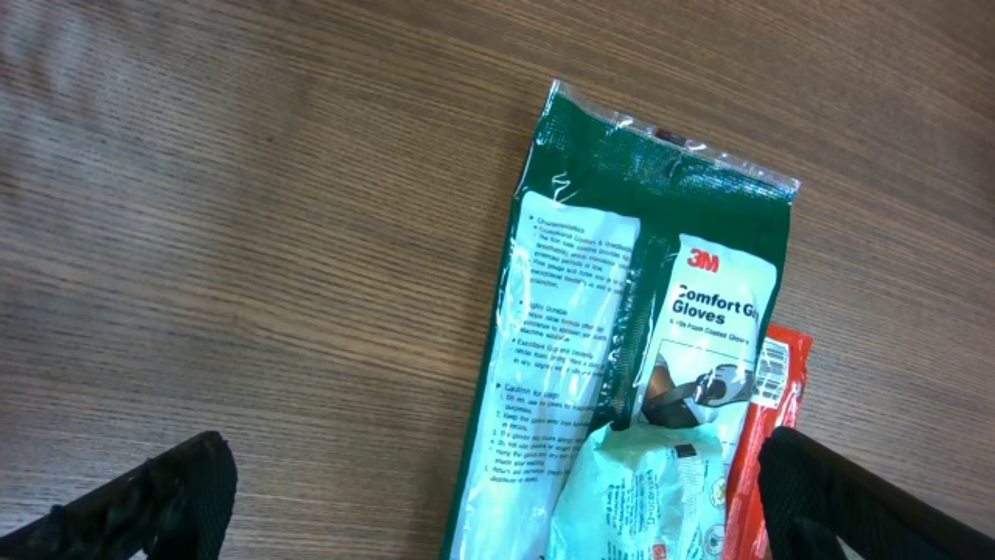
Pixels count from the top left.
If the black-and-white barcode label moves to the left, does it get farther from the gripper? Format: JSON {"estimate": false}
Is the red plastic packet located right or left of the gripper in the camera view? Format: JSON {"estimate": "right"}
